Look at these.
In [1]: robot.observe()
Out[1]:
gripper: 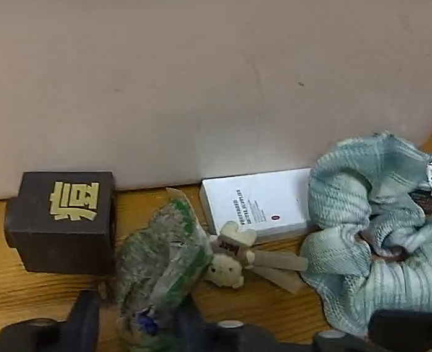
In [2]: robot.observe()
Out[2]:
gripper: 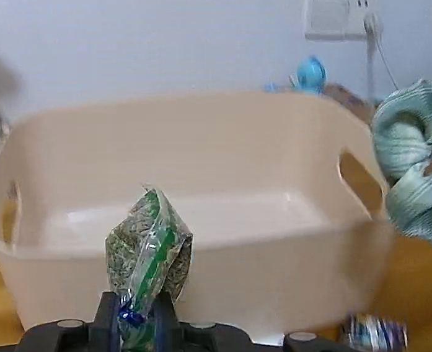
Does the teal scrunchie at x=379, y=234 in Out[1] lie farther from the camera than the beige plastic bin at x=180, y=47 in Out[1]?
Yes

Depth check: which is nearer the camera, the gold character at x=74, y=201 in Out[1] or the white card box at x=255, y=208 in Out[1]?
The gold character

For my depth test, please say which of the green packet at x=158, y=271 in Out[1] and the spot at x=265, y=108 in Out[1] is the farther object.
The spot at x=265, y=108 in Out[1]

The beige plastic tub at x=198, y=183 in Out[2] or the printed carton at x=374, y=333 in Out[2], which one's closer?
The printed carton

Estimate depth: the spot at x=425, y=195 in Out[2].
18.8 cm

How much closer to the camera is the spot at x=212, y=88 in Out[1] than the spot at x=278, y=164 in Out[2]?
30.1 cm

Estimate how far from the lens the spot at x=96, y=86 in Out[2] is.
65.3 cm

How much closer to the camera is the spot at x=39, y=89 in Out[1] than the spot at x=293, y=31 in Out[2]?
58.3 cm

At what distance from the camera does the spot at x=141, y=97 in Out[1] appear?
16.6 cm

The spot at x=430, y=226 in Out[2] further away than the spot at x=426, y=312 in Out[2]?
No

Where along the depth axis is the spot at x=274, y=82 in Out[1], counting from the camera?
17.3 cm

